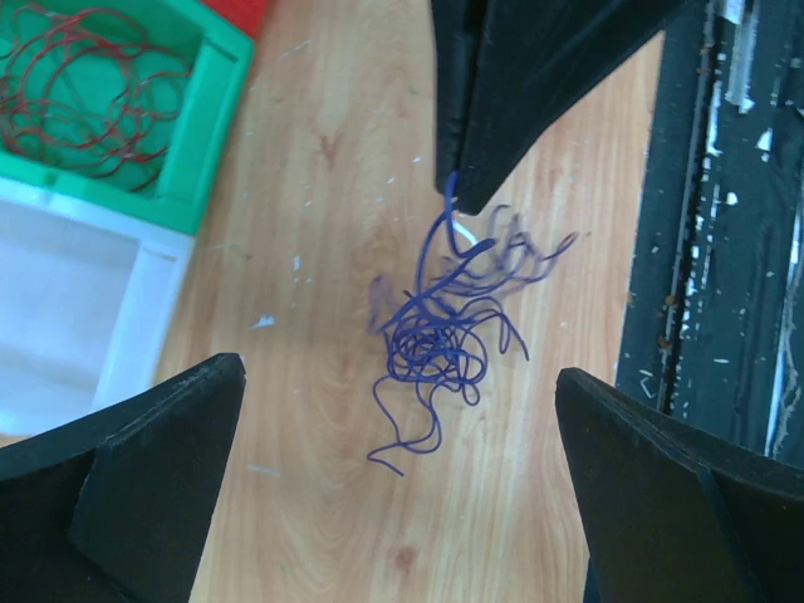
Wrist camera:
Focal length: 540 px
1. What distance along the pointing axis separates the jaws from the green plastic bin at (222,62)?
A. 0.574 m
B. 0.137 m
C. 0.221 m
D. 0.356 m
C.
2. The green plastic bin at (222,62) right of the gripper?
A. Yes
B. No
B.
